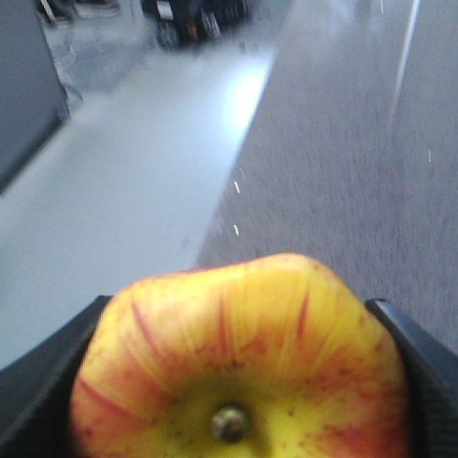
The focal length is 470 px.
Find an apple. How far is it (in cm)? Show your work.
Position in the image: (253, 358)
Edges: (85, 355), (398, 355)
Span in pixels = 398 - 85 = 313 px
True span ≈ 6.1 cm
Distance from the camera = focal length · true span / span in pixels = 470 · 6.1 / 313 = 9.2 cm
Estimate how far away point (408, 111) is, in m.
0.81
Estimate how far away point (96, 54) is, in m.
2.90
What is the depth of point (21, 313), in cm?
155.3
